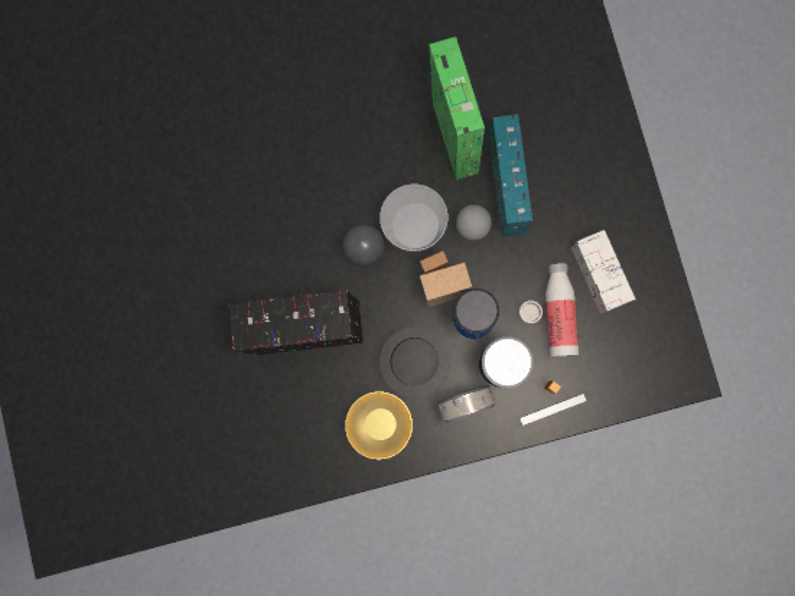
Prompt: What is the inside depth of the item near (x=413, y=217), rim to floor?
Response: About 5.5 centimeters

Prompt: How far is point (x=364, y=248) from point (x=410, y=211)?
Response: About 11.7 centimeters

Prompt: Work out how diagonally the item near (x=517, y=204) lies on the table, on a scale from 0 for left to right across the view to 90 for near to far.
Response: About 83 degrees

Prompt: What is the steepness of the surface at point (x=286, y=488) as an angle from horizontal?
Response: About 0 degrees

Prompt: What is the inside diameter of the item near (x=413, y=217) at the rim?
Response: About 10.3 centimeters

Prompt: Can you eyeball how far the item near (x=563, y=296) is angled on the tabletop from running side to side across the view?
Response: About 87 degrees

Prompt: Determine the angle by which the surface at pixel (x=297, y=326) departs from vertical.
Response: About 90 degrees

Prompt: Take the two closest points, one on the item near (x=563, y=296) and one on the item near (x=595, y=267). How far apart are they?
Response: About 2.2 centimeters

